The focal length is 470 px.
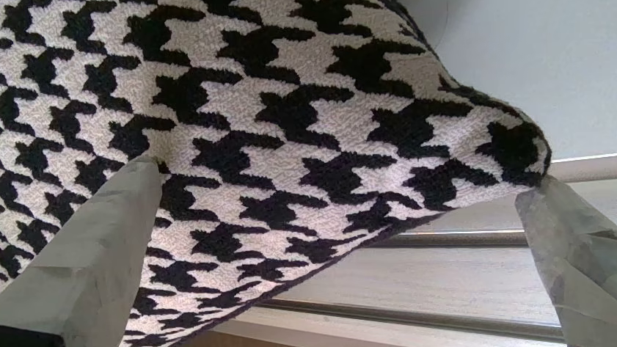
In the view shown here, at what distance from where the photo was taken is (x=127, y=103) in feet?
0.47

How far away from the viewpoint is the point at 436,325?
9.14 inches

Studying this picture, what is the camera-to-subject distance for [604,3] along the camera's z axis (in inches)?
6.38

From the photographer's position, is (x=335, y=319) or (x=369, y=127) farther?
(x=335, y=319)

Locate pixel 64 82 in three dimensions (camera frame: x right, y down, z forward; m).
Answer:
(-0.078, -0.029, 0.151)

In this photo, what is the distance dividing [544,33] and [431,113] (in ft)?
0.30

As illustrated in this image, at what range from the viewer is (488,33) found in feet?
0.61

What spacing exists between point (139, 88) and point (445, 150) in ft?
0.29

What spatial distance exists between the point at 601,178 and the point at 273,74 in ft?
0.44

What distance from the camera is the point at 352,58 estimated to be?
4.83 inches

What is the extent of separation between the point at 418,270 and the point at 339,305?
0.192ft

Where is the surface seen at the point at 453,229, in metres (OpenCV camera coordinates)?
(0.067, 0.026, 0.220)

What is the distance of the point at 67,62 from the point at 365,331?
0.20m

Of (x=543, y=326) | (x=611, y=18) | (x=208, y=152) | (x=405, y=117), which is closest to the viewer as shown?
(x=405, y=117)

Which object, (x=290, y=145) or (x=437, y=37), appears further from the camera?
(x=437, y=37)

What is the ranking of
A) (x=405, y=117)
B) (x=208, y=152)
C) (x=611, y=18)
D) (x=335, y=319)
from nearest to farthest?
(x=405, y=117), (x=208, y=152), (x=611, y=18), (x=335, y=319)

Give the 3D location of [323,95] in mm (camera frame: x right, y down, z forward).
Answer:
(4, -20, 122)

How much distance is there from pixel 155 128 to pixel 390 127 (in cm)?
6.9

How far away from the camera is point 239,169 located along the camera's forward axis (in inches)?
5.28

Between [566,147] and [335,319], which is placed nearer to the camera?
[566,147]

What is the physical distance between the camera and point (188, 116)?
0.14 metres

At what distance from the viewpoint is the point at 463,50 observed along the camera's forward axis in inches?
7.70

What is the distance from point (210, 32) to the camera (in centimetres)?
13.2
